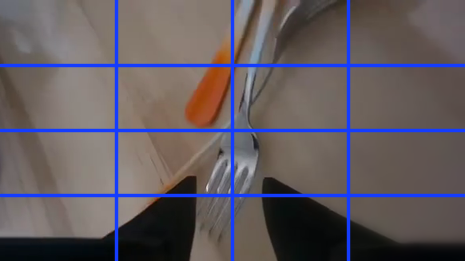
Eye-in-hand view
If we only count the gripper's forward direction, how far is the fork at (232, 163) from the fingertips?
The fork at (232, 163) is 3.0 centimeters ahead.

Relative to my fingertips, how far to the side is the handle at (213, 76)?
Maybe 0.9 centimeters to the left.

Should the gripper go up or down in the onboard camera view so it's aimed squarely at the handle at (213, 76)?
I'd say up.

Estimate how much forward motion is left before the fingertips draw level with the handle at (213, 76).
Around 5.8 centimeters forward.

